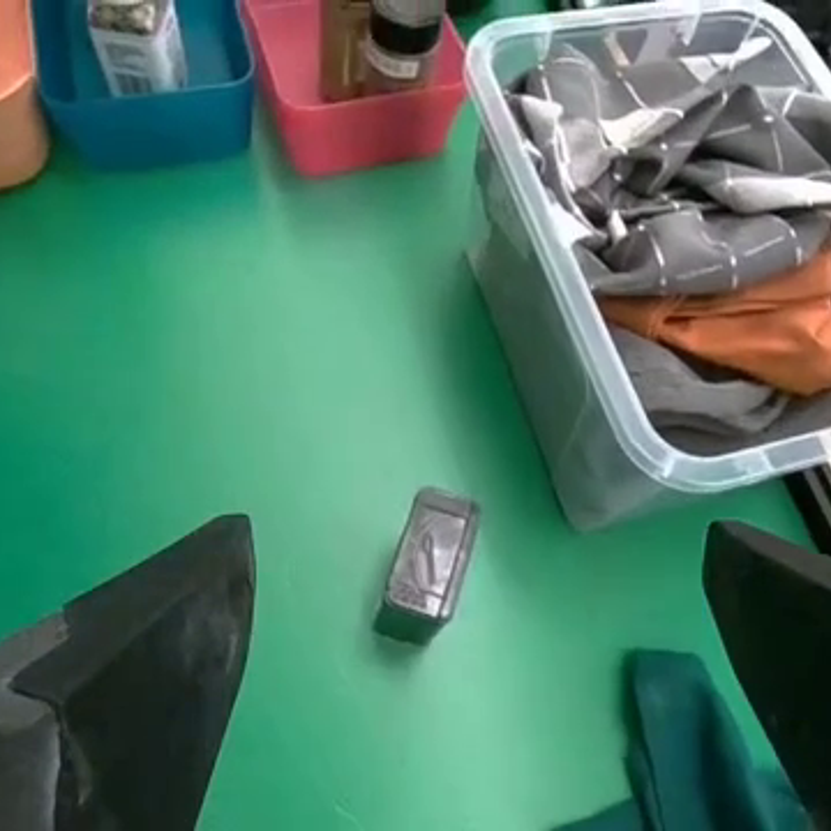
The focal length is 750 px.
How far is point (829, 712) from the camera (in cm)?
8.0
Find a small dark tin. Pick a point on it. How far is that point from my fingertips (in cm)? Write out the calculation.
Where the fingertips would meet: at (487, 548), depth ~ 10.9 cm
Small dark tin: at (428, 562), depth ~ 32.7 cm
Forward = object depth - fingertip depth = 32.7 - 10.9 = 21.8 cm
Right of the fingertips ~ -0.5 cm
Down from the fingertips ~ 4.3 cm
Total distance = sqrt(forward**2 + right**2 + down**2) = sqrt(21.8**2 + (-0.5)**2 + 4.3**2) = 22.2 cm
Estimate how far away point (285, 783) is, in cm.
36.0
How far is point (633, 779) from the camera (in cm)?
37.7
